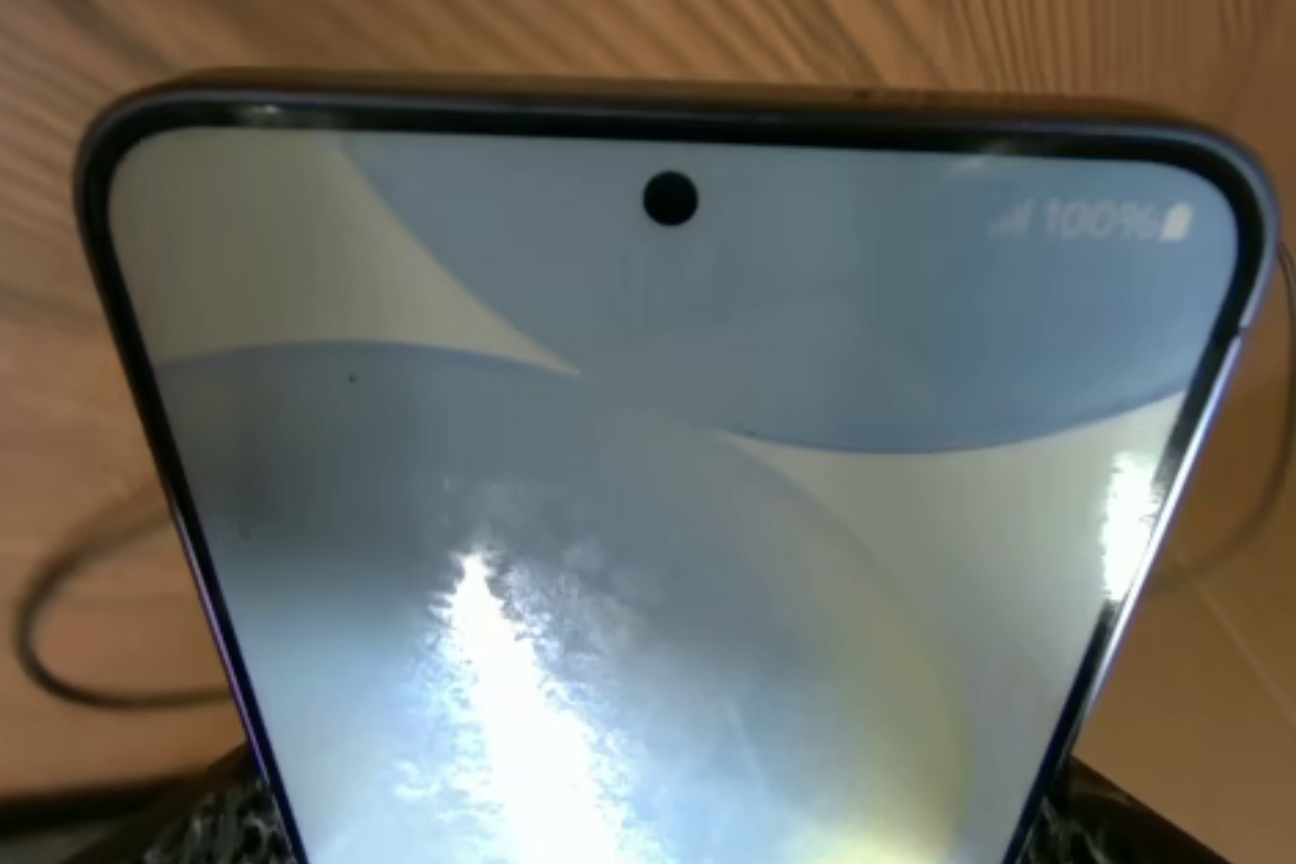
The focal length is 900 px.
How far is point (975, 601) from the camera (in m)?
0.072
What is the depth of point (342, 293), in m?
0.061
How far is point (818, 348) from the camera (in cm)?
6.1
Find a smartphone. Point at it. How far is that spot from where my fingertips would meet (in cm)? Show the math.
Where the fingertips would meet: pixel (661, 792), depth ≈ 9.5 cm
Smartphone: pixel (678, 394), depth ≈ 6.3 cm
Forward = object depth - fingertip depth = 6.3 - 9.5 = -3.2 cm
Right of the fingertips ≈ 0.2 cm
Down from the fingertips ≈ -3.9 cm
Straight-line distance = √(forward² + right² + down²) = √((-3.2)² + 0.2² + (-3.9)²) = 5.0 cm
